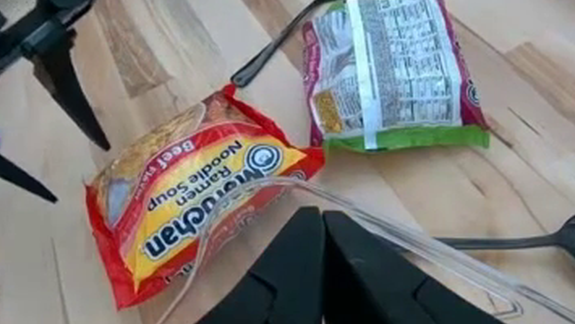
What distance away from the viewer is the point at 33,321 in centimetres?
33.5

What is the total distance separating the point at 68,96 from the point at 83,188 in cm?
9.4

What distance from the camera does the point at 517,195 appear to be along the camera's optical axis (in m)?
0.321

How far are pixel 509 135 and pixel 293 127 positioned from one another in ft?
0.480

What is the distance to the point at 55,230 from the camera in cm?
37.5

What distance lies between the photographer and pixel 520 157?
1.099 feet

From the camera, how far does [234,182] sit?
314mm

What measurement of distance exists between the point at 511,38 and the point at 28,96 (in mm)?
415

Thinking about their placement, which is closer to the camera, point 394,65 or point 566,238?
point 566,238

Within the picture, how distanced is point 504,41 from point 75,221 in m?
0.344

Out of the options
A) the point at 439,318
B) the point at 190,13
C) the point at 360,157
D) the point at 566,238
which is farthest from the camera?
the point at 190,13

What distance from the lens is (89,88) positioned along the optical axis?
1.516 ft

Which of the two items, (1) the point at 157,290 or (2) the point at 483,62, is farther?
(2) the point at 483,62

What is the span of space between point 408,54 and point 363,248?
0.283 metres

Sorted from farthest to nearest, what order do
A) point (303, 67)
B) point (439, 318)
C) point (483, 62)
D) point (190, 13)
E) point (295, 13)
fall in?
point (190, 13)
point (295, 13)
point (303, 67)
point (483, 62)
point (439, 318)

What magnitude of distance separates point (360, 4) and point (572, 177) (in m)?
0.186

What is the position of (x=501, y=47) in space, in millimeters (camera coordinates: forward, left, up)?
(393, -159, 85)

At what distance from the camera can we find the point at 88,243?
363 millimetres

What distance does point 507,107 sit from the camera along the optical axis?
0.360 m

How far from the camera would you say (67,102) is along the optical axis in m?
0.324

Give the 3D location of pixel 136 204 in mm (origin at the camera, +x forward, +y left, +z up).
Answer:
(324, 93, -26)

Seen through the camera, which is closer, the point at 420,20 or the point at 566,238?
the point at 566,238

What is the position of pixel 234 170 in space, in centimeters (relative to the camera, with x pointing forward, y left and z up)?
(31.9, 3.3, -0.5)
